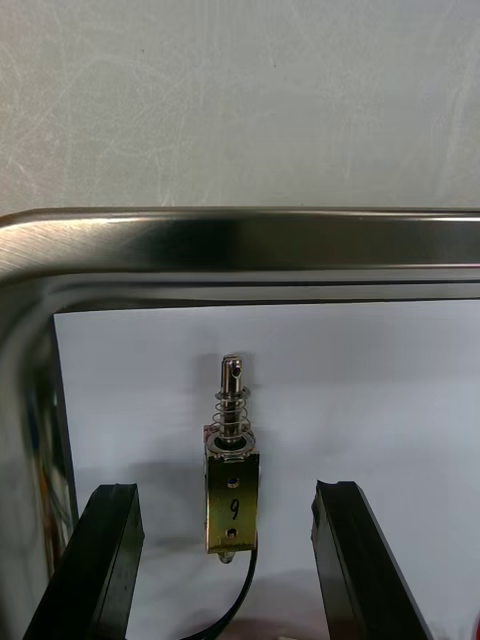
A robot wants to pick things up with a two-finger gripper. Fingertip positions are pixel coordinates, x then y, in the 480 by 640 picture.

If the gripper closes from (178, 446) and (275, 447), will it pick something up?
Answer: Yes

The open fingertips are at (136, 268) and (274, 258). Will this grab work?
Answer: No

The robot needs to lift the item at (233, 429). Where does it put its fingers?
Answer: [[159, 445], [290, 437]]

